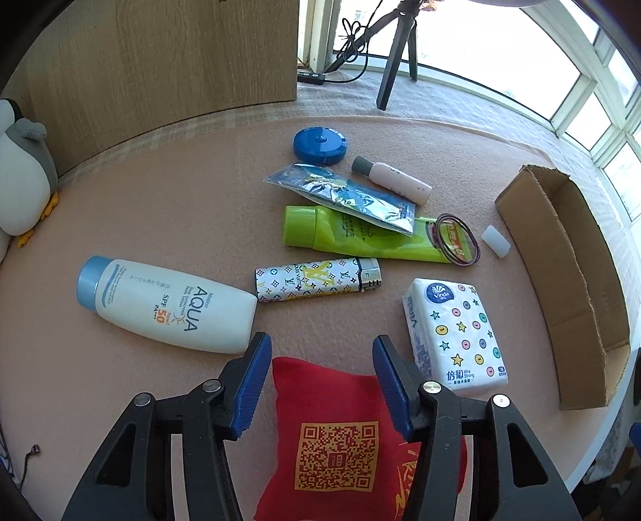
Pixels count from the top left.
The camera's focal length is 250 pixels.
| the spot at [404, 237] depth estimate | 17.3 centimeters |
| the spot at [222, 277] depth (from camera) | 16.1 centimeters |
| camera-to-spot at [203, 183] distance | 19.2 centimeters |
